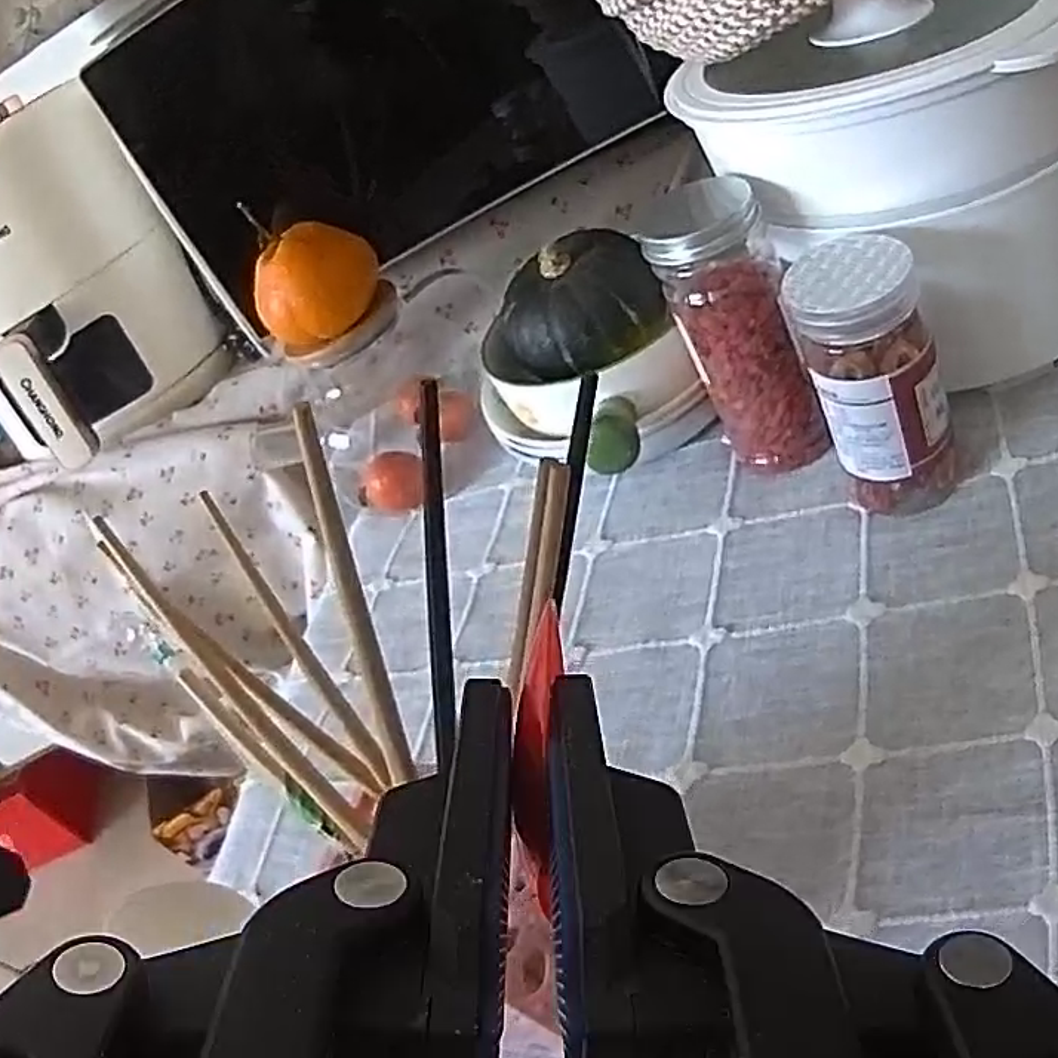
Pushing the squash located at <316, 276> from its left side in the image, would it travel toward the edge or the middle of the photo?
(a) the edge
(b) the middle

(b) the middle

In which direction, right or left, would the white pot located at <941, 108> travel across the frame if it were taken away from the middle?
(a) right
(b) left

(a) right

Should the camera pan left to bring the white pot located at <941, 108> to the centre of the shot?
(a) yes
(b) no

(b) no

